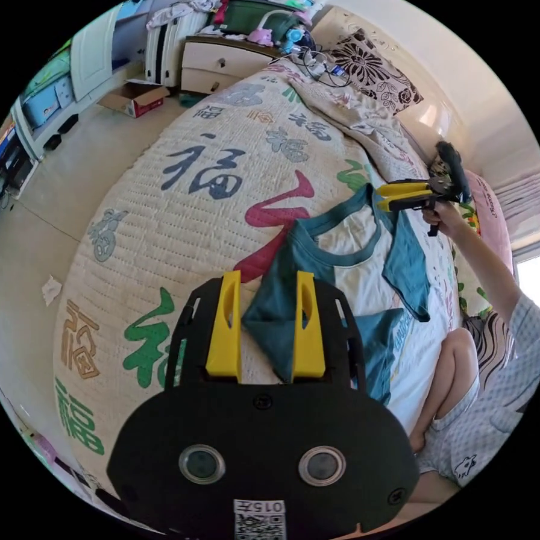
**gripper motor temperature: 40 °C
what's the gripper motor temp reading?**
The gripper motor reads 40 °C.

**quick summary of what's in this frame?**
A fisheye view of a bedroom where a teal and white shirt lies on a bed with a colorful character-print cover, with a black and yellow gripper in front and a person at the right holding another one.

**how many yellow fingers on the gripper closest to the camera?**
There are two yellow fingers on it.

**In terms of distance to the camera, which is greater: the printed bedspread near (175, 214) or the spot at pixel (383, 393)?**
the spot at pixel (383, 393)

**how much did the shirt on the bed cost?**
Can't tell from the photo.

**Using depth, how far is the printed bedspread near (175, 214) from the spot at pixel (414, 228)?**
618 millimeters

